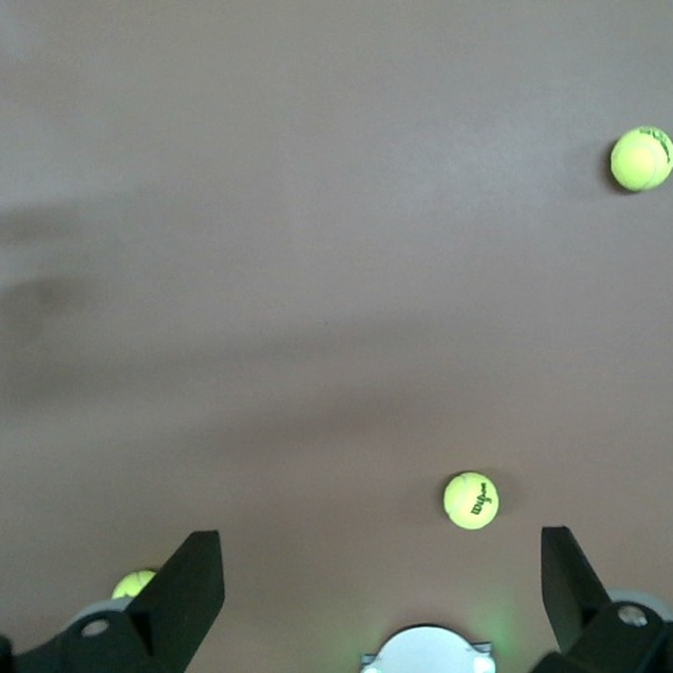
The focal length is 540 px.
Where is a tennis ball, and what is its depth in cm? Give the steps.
Pixel: (644, 154)
Opposite edges: (643, 126), (643, 189)
Size in pixels = 189 - 126 = 63 px
Actual size: about 6.7 cm
Depth = focal length * actual size / size in pixels = 540 * 6.7 / 63 = 57.4 cm
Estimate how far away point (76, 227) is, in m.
0.660
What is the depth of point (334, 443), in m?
0.713
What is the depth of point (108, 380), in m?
0.699
